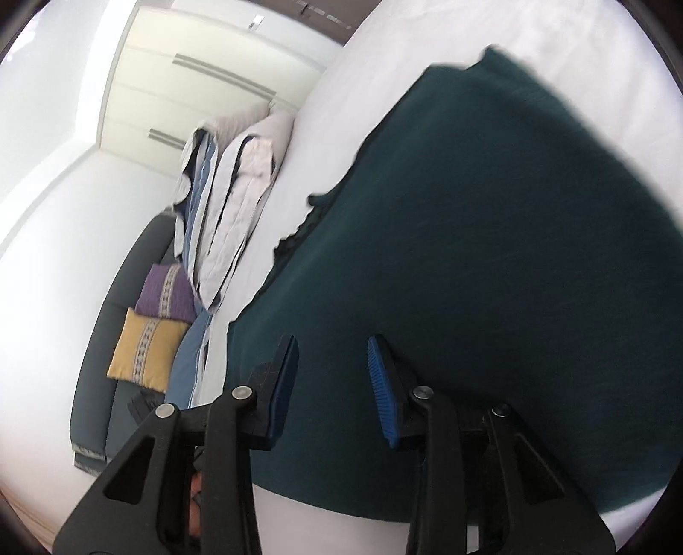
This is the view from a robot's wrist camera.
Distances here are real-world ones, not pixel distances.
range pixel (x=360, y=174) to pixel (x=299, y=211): 163 mm
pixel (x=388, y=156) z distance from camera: 186 mm
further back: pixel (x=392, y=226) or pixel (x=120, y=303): pixel (x=120, y=303)
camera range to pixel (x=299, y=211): 362 mm
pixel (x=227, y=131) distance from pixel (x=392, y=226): 805 mm
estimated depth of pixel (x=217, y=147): 668 mm
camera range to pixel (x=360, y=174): 216 mm
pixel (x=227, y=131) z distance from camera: 715 mm
